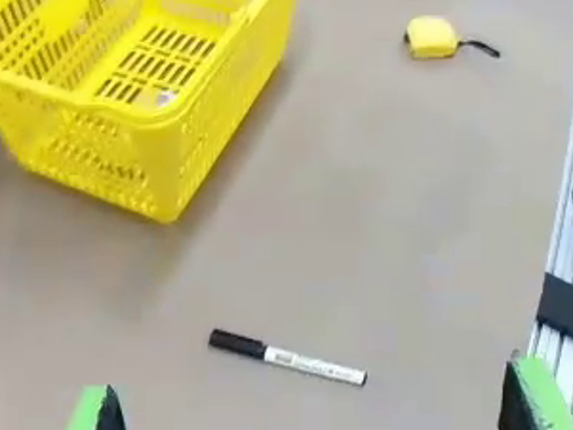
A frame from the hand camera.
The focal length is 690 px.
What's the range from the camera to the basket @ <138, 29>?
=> Roughly 32.3 inches from the viewpoint.
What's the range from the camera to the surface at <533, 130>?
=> Roughly 29.7 inches from the viewpoint.
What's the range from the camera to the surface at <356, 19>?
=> Roughly 33.7 inches from the viewpoint.
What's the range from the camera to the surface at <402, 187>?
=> Roughly 27.5 inches from the viewpoint.
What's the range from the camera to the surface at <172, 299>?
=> Roughly 24.2 inches from the viewpoint.
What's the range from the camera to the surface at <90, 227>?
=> Roughly 25.9 inches from the viewpoint.
